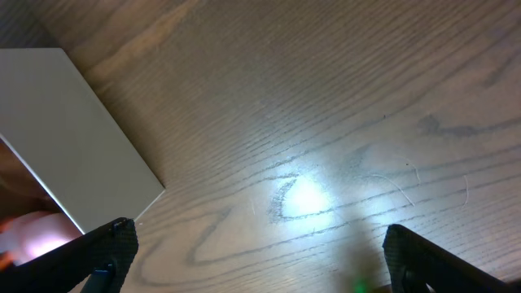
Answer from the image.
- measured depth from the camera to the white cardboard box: 8.7 inches
